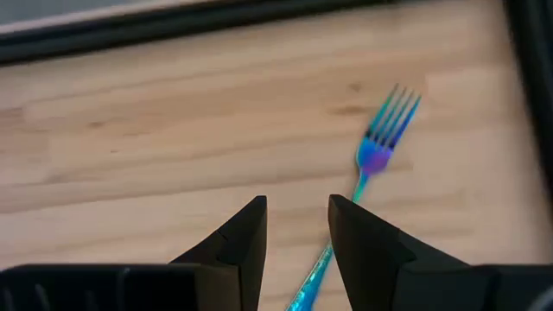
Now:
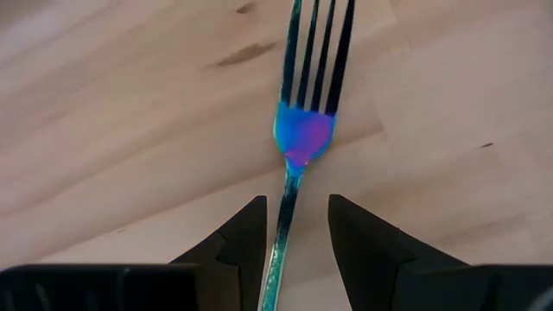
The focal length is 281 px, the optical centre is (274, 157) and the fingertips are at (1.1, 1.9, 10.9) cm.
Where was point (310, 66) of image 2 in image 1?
[386, 125]
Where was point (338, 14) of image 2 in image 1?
[410, 103]
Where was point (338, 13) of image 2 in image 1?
[410, 103]
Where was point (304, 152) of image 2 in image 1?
[370, 170]
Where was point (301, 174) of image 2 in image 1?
[366, 180]
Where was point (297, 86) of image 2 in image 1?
[375, 133]
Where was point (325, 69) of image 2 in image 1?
[394, 128]
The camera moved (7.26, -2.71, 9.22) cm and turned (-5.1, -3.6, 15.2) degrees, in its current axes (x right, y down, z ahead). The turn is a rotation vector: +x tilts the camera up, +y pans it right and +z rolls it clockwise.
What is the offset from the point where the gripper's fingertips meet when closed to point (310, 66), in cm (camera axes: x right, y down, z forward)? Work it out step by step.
Same point in image 1: (386, 125)
Lens distortion: small
With the camera's turn undone = (386, 125) rotated by (5.1, 3.6, -15.2) degrees = (393, 66)
Shift in x = 393 - 310 = 83 px
Pixels from centre = 393 - 274 = 119 px
Depth = (focal length * move right - pixels from centre * move ahead) / shift = (281 * 7.26 - 119 * 9.22) / 83 = (2040.06 - 1097.18) / 83 = 942.88 / 83 = 11.4 cm
Right of the camera = (x - centre x) * depth / focal length = (310 - 274) * 11.4 / 281 = 1.5 cm
Down from the camera = (y - centre y) * depth / focal length = (66 - 157) * 11.4 / 281 = -3.7 cm
From the fingertips = (right, down, depth) - fingertips = (1.5, -3.7, 11.4) - (1.1, 1.9, 10.9) = (0.4, -5.6, 0.5) cm
Would closing now pinch that exact spot? no
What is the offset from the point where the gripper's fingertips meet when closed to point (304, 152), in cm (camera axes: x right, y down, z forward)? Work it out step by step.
Same point in image 1: (370, 170)
Lens distortion: small
With the camera's turn undone = (370, 170) rotated by (5.1, 3.6, -15.2) degrees = (387, 117)
Shift in x = 387 - 304 = 83 px
Pixels from centre = 387 - 274 = 113 px
Depth = (focal length * move right - pixels from centre * move ahead) / shift = (281 * 7.26 - 113 * 9.22) / 83 = (2040.06 - 1041.86) / 83 = 998.2 / 83 = 12.0 cm
Right of the camera = (x - centre x) * depth / focal length = (304 - 274) * 12.0 / 281 = 1.3 cm
Down from the camera = (y - centre y) * depth / focal length = (152 - 157) * 12.0 / 281 = -0.2 cm
From the fingertips = (right, down, depth) - fingertips = (1.3, -0.2, 12.0) - (1.1, 1.9, 10.9) = (0.2, -2.1, 1.1) cm
Would closing now pinch that exact spot? no
